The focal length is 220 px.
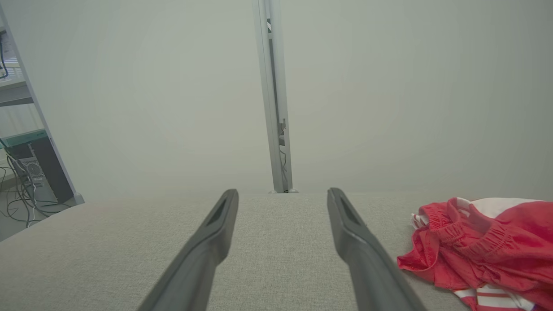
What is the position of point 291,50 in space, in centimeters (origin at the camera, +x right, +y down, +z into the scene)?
(4.4, -31.7, 66.4)

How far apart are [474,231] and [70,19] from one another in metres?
1.170

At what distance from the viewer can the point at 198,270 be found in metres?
0.067

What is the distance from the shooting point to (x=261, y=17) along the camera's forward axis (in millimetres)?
642

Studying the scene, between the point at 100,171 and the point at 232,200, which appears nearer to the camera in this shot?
the point at 232,200

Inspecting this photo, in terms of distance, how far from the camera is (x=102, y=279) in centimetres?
29.7

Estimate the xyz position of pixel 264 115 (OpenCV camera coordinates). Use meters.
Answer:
(-0.040, -0.134, 0.743)

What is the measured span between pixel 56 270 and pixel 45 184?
1590 mm

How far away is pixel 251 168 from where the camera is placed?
0.814 metres

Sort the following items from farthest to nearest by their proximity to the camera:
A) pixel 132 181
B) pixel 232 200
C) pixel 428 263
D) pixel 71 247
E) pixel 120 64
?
pixel 132 181
pixel 120 64
pixel 71 247
pixel 428 263
pixel 232 200

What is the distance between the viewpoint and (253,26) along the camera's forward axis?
653mm

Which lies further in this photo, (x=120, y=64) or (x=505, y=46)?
(x=120, y=64)

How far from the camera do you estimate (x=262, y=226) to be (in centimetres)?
38.1

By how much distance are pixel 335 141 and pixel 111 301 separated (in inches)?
25.87

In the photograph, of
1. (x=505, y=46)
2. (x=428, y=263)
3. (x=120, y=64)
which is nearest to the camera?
(x=428, y=263)

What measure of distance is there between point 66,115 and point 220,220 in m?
1.139

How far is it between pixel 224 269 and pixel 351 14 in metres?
0.683

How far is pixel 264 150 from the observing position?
78.4 centimetres

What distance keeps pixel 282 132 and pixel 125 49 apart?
1.949 ft

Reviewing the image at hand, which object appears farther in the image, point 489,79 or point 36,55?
point 36,55

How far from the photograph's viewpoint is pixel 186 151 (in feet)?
2.736

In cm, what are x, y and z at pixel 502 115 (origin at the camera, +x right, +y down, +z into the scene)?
(65.2, -11.7, 60.4)

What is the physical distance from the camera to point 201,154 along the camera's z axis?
82.8cm
